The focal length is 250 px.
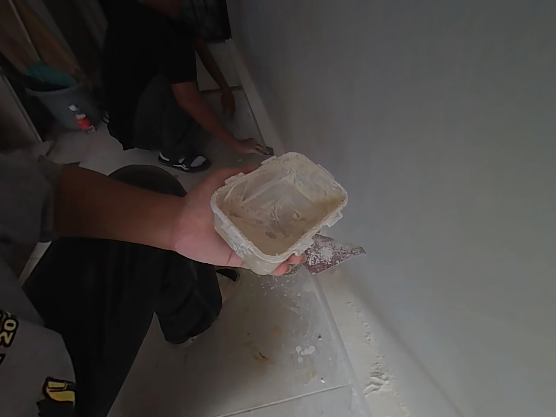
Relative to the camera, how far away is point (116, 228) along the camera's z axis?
0.945ft

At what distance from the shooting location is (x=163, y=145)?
1.13 meters

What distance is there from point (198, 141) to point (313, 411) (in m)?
1.02

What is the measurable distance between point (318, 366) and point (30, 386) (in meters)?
0.59

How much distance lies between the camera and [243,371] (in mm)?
657

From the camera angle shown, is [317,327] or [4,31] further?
[4,31]

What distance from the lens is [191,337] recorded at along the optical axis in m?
0.68

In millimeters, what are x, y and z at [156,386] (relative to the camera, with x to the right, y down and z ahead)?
(-315, 461, 639)

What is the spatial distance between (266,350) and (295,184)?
551 millimetres

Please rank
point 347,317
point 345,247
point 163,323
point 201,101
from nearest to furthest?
point 345,247 → point 163,323 → point 347,317 → point 201,101

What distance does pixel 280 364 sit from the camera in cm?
65.8

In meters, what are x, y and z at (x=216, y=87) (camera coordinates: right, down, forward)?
(-0.369, -0.729, 1.486)

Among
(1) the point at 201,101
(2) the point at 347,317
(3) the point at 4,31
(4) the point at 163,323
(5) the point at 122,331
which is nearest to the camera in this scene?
(5) the point at 122,331

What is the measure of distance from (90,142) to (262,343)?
151.1 cm

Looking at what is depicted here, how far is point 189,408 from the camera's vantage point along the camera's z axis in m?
0.61

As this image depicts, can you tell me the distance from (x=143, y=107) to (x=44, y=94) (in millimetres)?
612

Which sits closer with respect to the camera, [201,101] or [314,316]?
[314,316]

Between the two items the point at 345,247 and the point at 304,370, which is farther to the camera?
the point at 304,370

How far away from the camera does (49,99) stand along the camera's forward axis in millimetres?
1262

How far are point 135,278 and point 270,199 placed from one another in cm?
25.6

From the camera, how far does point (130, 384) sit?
0.64 meters

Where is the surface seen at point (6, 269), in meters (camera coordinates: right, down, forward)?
(-0.274, 0.061, 0.249)

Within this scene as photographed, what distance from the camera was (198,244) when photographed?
266mm
